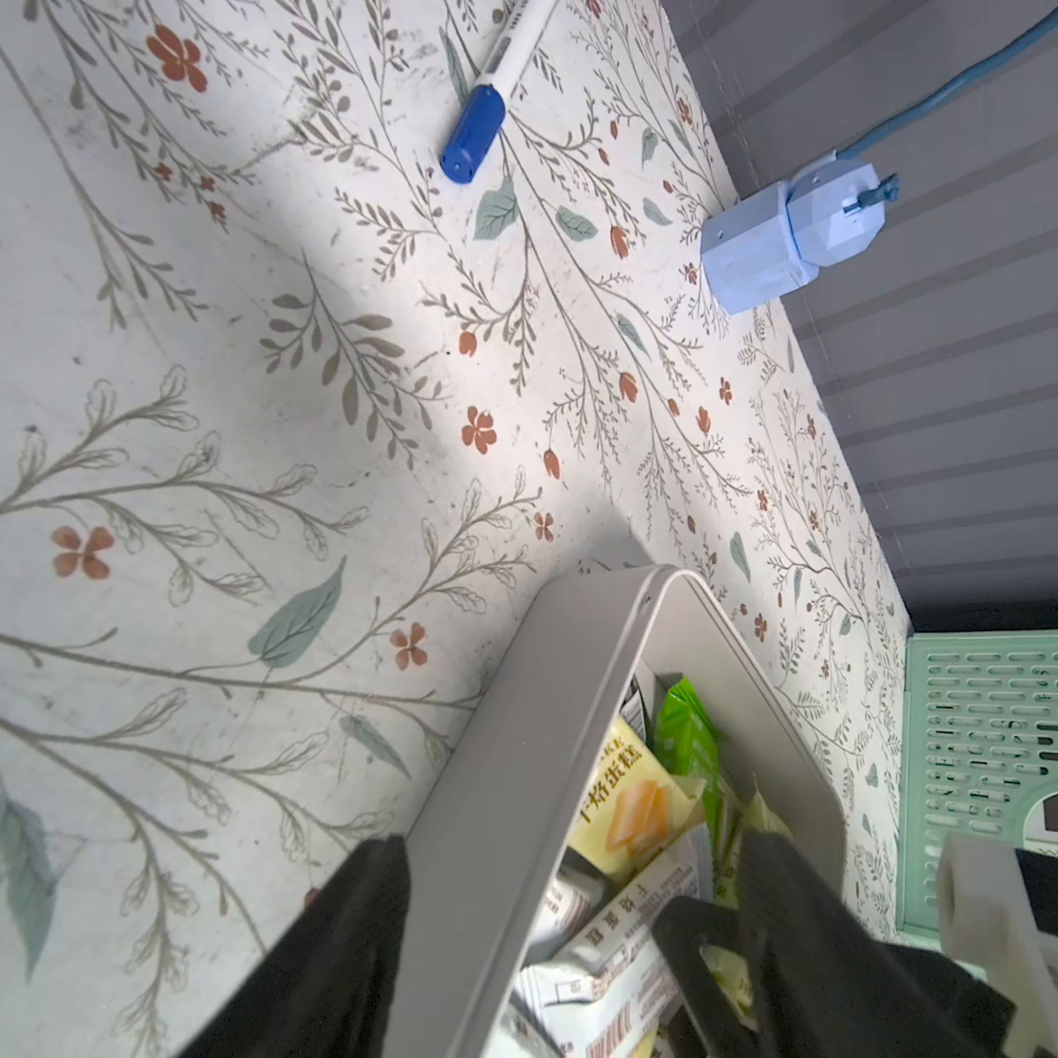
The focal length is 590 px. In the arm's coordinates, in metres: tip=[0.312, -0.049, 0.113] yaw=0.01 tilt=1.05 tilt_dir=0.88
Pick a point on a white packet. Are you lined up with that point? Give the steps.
White packet: at (604, 989)
Going straight down, the gripper lands at: (290, 798)
Gap right in the image ≈ 0.091 m
Gap up in the image ≈ -0.060 m
Image right, in the arm's axes = (cos(yaw), sin(yaw)) = (cos(0.01), sin(0.01)) = (1.000, 0.010)
Image up, in the arm's axes = (-sin(yaw), cos(yaw)) = (-0.010, 1.000)
Move = gap right · image right + gap up · image up = 0.091 · (1.000, 0.010) + (-0.060) · (-0.010, 1.000) = (0.092, -0.059) m
New position = tip + move = (0.312, -0.049) + (0.092, -0.059) = (0.404, -0.108) m
Distance to move = √(0.092² + (-0.059)²) = 0.109 m
Lined up (within 0.02 m)? 0.109 ≥ 0.02, so no
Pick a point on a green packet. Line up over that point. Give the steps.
Green packet: at (686, 740)
Going straight down, the gripper lands at: (290, 798)
Gap right in the image ≈ 0.161 m
Gap up in the image ≈ 0.006 m
Image right, in the arm's axes = (cos(yaw), sin(yaw)) = (cos(0.01), sin(0.01)) = (1.000, 0.010)
Image up, in the arm's axes = (-sin(yaw), cos(yaw)) = (-0.010, 1.000)
Move = gap right · image right + gap up · image up = 0.161 · (1.000, 0.010) + 0.006 · (-0.010, 1.000) = (0.161, 0.008) m
New position = tip + move = (0.312, -0.049) + (0.161, 0.008) = (0.473, -0.041) m
Distance to move = √(0.161² + 0.008²) = 0.161 m
Lined up already (within 0.02 m)? 0.161 ≥ 0.02, so no
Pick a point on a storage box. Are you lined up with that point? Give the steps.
Storage box: at (487, 843)
Going straight down, the gripper lands at: (290, 798)
Gap right in the image ≈ 0.041 m
Gap up in the image ≈ -0.012 m
Image right, in the arm's axes = (cos(yaw), sin(yaw)) = (cos(0.01), sin(0.01)) = (1.000, 0.010)
Image up, in the arm's axes = (-sin(yaw), cos(yaw)) = (-0.010, 1.000)
Move = gap right · image right + gap up · image up = 0.041 · (1.000, 0.010) + (-0.012) · (-0.010, 1.000) = (0.041, -0.012) m
New position = tip + move = (0.312, -0.049) + (0.041, -0.012) = (0.353, -0.061) m
Distance to move = √(0.041² + (-0.012)²) = 0.043 m
Lined up (within 0.02 m)? 0.043 ≥ 0.02, so no
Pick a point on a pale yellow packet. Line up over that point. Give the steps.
Pale yellow packet: at (633, 813)
Going straight down, the gripper lands at: (290, 798)
Gap right in the image ≈ 0.110 m
Gap up in the image ≈ -0.014 m
Image right, in the arm's axes = (cos(yaw), sin(yaw)) = (cos(0.01), sin(0.01)) = (1.000, 0.010)
Image up, in the arm's axes = (-sin(yaw), cos(yaw)) = (-0.010, 1.000)
Move = gap right · image right + gap up · image up = 0.110 · (1.000, 0.010) + (-0.014) · (-0.010, 1.000) = (0.110, -0.013) m
New position = tip + move = (0.312, -0.049) + (0.110, -0.013) = (0.422, -0.062) m
Distance to move = √(0.110² + (-0.013)²) = 0.111 m
Lined up already (within 0.02 m)? 0.111 ≥ 0.02, so no
